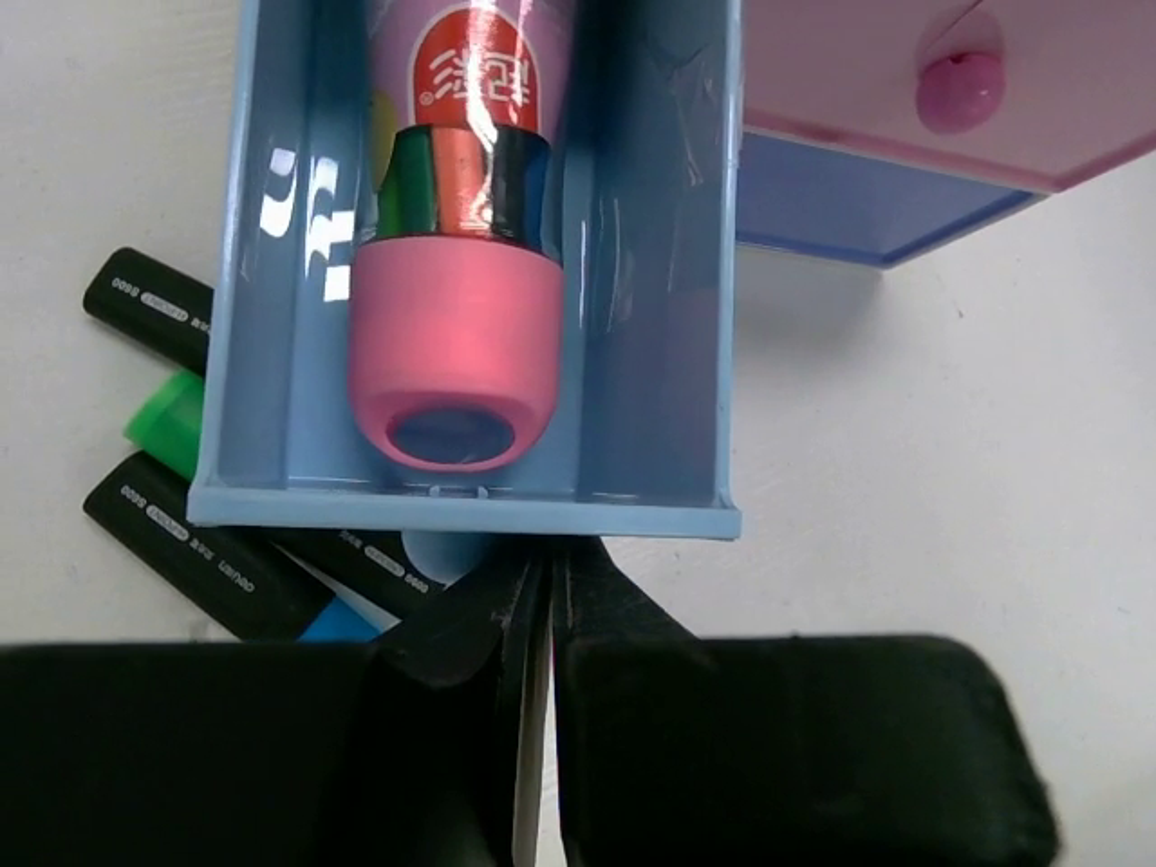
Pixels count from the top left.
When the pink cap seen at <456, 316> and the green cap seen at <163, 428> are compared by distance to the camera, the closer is the pink cap.
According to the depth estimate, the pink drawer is 16.2cm from the camera.
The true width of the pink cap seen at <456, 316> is 3.6cm.
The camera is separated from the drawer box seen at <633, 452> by 13.6cm.
